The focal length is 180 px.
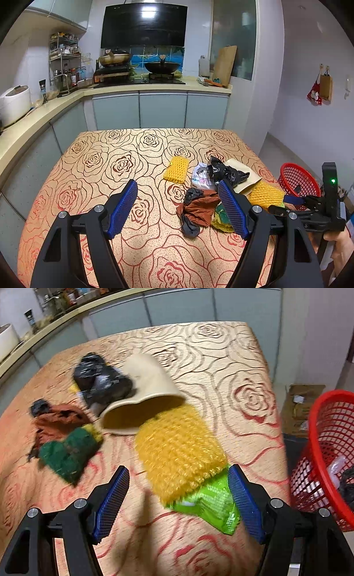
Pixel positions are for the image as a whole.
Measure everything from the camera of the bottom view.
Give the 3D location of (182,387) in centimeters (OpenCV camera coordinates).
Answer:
(0.7, -5.5, 21.8)

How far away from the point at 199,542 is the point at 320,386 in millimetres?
1031

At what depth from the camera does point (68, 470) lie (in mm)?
150

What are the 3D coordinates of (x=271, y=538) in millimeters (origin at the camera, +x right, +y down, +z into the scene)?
(36, 41, 52)

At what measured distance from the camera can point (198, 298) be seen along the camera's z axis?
2.341 ft

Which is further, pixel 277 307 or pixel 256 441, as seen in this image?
pixel 277 307

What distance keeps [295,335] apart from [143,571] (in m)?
0.97

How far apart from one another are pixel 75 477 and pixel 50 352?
84.3 centimetres

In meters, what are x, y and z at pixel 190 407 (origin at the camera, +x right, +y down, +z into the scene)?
(0.012, -0.023, 0.161)

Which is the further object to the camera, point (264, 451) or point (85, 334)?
point (85, 334)

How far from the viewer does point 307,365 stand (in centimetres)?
65.3

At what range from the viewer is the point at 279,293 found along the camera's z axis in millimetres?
590

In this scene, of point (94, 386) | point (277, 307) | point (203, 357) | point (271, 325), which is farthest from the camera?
point (271, 325)

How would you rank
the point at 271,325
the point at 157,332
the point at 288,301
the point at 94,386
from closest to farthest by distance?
the point at 94,386
the point at 157,332
the point at 288,301
the point at 271,325

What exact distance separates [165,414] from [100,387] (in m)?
0.07

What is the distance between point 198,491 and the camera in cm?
11.0

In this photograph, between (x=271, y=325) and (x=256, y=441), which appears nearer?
(x=256, y=441)

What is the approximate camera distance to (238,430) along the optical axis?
0.537 ft

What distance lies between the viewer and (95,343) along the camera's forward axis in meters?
0.42

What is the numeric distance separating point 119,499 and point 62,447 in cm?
10.6

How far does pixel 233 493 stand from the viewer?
0.10 meters

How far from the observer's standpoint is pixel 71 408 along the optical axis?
18.1 centimetres

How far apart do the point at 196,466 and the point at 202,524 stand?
48 millimetres
